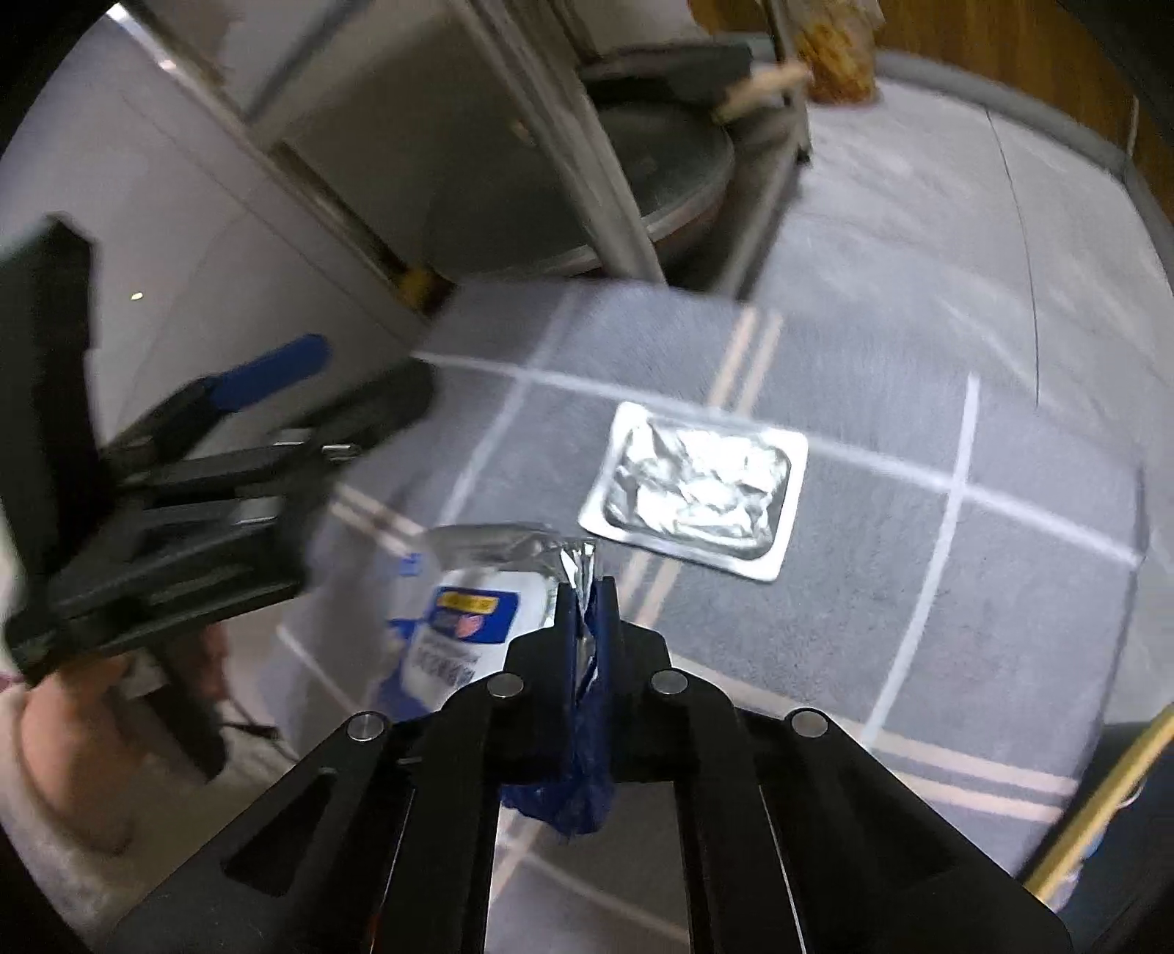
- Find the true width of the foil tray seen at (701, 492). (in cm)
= 6.8
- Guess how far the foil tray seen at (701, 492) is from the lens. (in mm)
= 201
